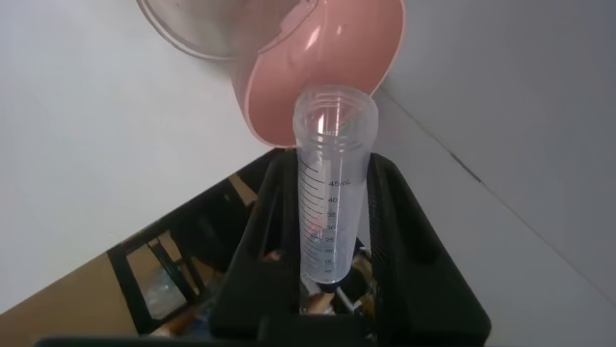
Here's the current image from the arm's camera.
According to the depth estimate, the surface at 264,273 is 77 millimeters from the camera.
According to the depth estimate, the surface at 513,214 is 376 millimeters from the camera.
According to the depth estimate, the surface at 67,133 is 226 millimeters from the camera.
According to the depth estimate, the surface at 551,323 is 403 millimeters from the camera.
